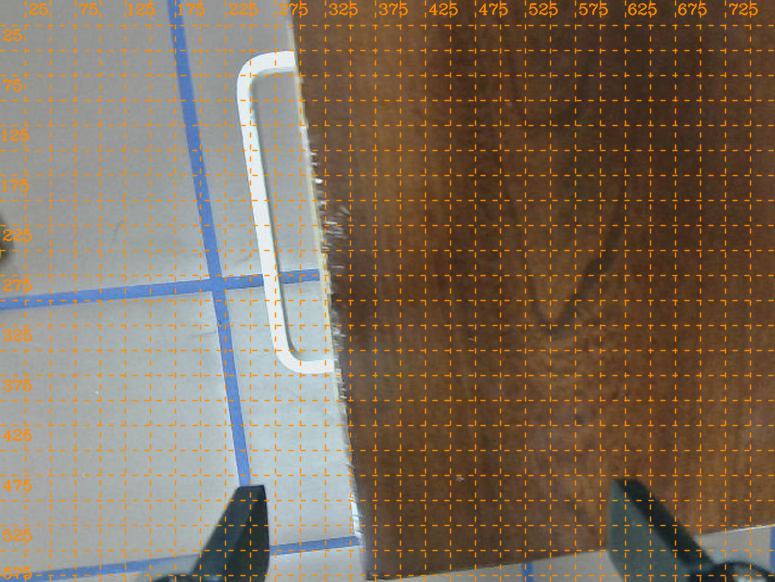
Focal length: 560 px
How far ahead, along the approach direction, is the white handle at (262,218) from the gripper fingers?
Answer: approx. 29.5 cm
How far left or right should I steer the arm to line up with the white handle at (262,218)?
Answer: left by 11.7 cm
